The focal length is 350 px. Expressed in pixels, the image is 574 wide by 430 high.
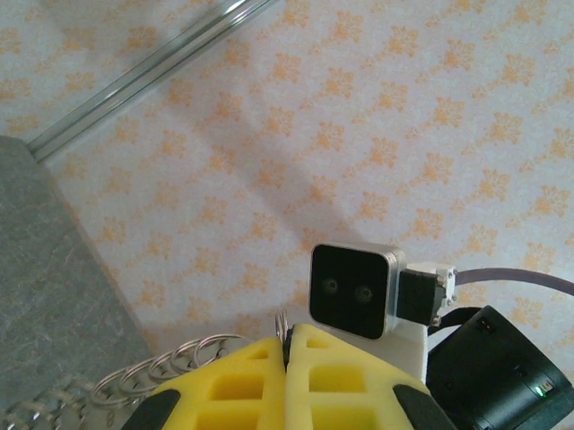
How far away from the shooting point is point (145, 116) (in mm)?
643

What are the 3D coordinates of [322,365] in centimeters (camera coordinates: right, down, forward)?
(0.8, 3.1, 7.2)

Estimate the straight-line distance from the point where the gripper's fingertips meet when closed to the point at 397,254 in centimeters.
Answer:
8.9

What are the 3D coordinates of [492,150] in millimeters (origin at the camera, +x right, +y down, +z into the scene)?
(348, -109, 578)

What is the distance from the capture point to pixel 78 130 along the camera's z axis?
2.089ft

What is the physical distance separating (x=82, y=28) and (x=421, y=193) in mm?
569

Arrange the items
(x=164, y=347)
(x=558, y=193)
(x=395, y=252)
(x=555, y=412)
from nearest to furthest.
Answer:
1. (x=395, y=252)
2. (x=555, y=412)
3. (x=558, y=193)
4. (x=164, y=347)

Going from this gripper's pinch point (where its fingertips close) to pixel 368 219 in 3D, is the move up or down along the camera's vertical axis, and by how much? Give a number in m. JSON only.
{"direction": "up", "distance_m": 0.029}

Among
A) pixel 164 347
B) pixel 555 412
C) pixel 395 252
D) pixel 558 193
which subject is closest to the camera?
pixel 395 252

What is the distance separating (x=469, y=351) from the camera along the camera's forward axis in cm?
20.7

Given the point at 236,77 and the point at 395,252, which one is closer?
the point at 395,252

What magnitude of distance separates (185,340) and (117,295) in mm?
152

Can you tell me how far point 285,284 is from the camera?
2.075ft

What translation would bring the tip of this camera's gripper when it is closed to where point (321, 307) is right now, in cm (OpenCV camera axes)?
(1.8, 1.0, 7.9)

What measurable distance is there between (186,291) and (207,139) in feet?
0.927

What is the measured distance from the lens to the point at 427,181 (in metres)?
0.596

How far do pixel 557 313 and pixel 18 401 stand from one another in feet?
2.537

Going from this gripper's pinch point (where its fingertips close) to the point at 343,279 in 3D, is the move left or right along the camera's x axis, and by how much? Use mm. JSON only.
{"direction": "right", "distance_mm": 28}

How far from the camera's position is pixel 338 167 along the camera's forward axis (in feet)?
2.008

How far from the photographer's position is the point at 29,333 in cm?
43.3

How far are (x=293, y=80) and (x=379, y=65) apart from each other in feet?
0.484

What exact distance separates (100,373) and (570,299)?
0.745 metres

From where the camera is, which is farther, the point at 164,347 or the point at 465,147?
the point at 164,347

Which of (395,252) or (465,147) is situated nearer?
(395,252)

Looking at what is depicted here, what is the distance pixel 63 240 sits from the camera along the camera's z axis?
57.4 centimetres

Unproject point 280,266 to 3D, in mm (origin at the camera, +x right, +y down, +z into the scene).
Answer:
(-4, 91, 632)

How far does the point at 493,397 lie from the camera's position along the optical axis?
0.190m
